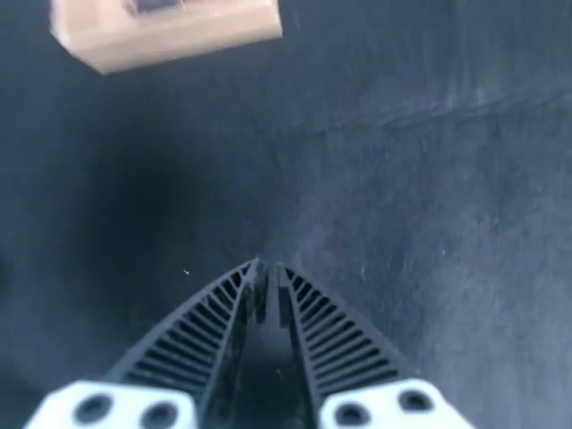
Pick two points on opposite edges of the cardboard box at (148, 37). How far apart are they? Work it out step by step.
Real span ≈ 16.0 cm
Edges: (54, 37), (280, 37)
Span in pixels = 280 - 54 = 226 px
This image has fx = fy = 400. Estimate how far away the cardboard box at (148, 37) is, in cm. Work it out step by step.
Distance from the camera = focal length × real span / span in pixels = 400 × 16.0 / 226 = 28.3 cm
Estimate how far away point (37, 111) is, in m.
0.347
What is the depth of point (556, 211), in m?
0.267
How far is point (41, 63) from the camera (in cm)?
35.2
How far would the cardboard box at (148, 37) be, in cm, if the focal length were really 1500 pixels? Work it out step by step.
Distance from the camera = focal length × real span / span in pixels = 1500 × 16.0 / 226 = 106.2 cm
